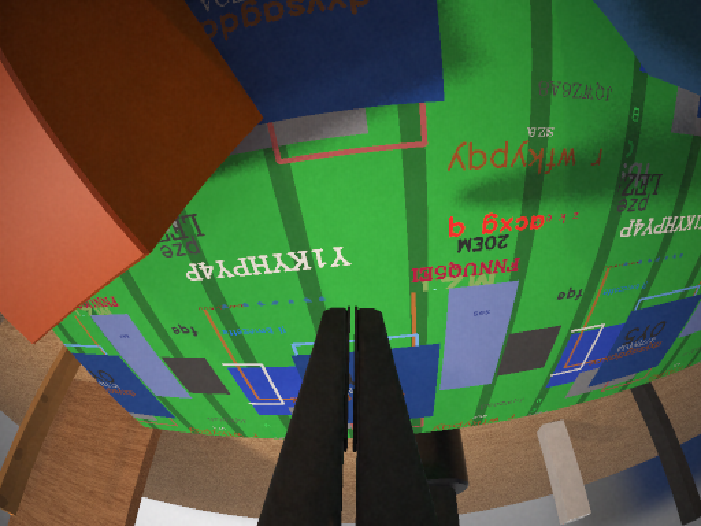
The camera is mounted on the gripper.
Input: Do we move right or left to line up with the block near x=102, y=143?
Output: From what I can see, left.
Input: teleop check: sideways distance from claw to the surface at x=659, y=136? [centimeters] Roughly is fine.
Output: Probably 13 cm to the right.
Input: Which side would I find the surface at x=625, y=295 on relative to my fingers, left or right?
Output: Should be right.
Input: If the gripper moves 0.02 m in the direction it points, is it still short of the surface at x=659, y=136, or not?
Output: yes
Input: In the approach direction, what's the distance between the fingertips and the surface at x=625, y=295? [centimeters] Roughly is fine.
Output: Approximately 5 cm.
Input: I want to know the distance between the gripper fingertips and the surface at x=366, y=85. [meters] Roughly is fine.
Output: Roughly 0.07 m.
